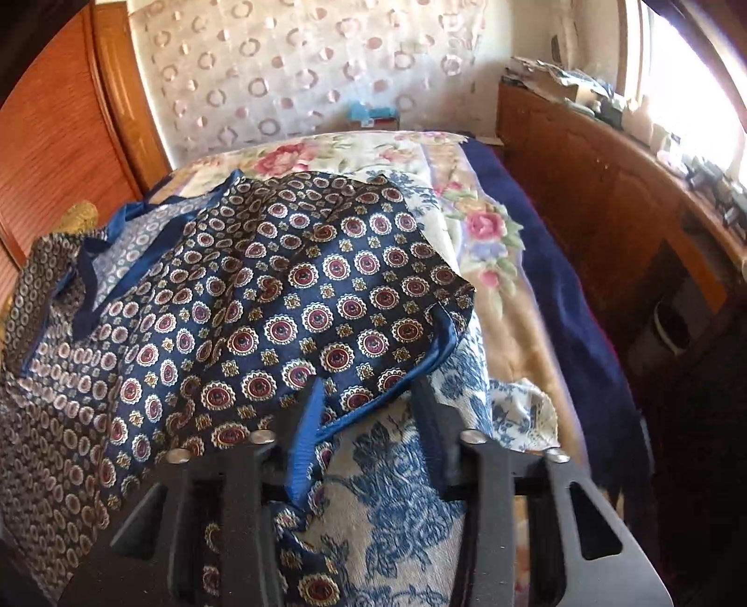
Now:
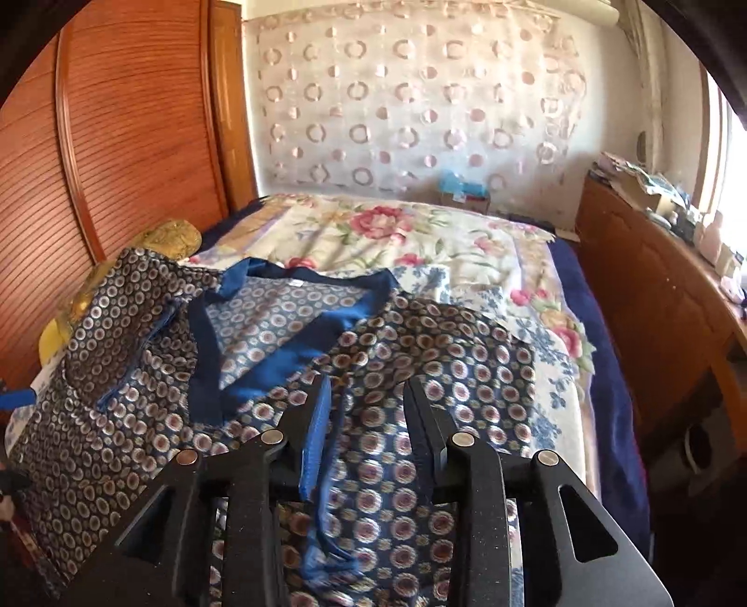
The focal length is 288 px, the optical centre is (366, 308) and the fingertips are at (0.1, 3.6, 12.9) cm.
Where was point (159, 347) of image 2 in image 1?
[62, 302]
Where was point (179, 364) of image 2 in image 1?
[73, 307]
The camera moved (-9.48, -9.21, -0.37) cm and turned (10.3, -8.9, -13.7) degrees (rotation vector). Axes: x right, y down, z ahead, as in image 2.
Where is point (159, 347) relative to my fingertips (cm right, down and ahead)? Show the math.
Match in image 1: (62, 302)
Lens distortion: too large to triangulate
Depth by eye: about 24.9 cm
Right of the camera: about -22.2 cm
Down from the camera: about 4.2 cm
From the fingertips = (right, down, depth) - fingertips = (-22.2, 4.2, 24.9) - (0.1, 3.6, 12.9) = (-22.3, 0.6, 12.0) cm
Between the fingers? no
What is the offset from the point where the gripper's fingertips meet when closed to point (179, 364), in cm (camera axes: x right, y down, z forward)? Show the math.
Match in image 1: (73, 307)
Lens distortion: too large to triangulate
Depth by eye: about 23.7 cm
Right of the camera: about -18.5 cm
Down from the camera: about 5.5 cm
From the fingertips = (right, down, depth) - fingertips = (-18.5, 5.5, 23.7) - (0.1, 3.6, 12.9) = (-18.6, 1.9, 10.8) cm
Between the fingers? no
